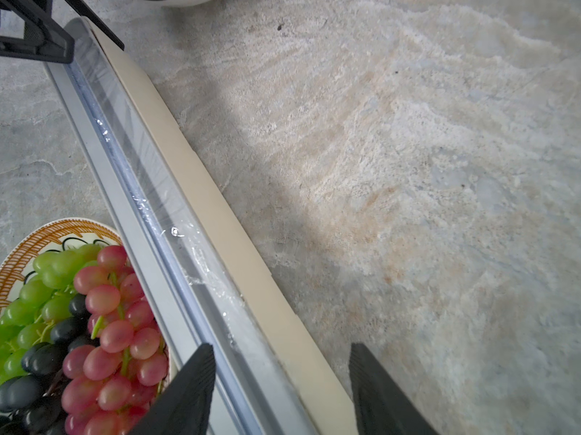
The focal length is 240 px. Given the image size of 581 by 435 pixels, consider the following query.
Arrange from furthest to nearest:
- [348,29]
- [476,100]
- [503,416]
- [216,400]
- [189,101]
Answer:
[189,101]
[348,29]
[476,100]
[503,416]
[216,400]

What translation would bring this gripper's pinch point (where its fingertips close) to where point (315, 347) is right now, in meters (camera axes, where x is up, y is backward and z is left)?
(-0.029, -0.064, -0.016)

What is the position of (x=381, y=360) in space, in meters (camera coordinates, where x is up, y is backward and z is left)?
(-0.084, -0.155, -0.058)

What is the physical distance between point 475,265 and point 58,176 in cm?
38.0

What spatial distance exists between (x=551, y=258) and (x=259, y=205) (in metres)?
0.182

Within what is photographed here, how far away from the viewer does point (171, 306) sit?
12.5cm

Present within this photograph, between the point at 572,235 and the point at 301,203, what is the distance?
158mm

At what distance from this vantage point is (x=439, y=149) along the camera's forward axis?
16.4cm

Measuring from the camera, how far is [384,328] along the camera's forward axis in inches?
6.20

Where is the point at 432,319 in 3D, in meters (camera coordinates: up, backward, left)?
(-0.059, -0.151, -0.087)

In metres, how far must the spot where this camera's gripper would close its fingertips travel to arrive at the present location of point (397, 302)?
0.093

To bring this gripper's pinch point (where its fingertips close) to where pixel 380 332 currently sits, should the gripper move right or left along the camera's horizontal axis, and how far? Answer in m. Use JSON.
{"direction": "right", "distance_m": 0.058}

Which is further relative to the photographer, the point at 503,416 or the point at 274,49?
the point at 274,49

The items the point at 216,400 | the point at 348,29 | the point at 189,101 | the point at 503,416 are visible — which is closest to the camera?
the point at 216,400

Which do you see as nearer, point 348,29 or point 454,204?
point 454,204

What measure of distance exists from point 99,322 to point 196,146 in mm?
140

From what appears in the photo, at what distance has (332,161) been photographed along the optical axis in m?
0.181

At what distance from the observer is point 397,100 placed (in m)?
0.175

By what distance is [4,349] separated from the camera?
186mm

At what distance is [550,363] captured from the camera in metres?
0.135

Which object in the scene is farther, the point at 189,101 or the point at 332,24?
the point at 189,101

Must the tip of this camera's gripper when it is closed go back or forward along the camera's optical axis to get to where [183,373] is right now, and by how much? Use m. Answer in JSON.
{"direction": "back", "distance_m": 0.027}

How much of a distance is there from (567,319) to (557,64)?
0.141 meters

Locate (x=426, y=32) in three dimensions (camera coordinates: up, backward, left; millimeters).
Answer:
(124, -176, -97)

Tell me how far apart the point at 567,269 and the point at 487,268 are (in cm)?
3.7

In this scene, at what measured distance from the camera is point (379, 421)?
7.4 cm

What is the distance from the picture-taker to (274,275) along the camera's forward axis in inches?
7.11
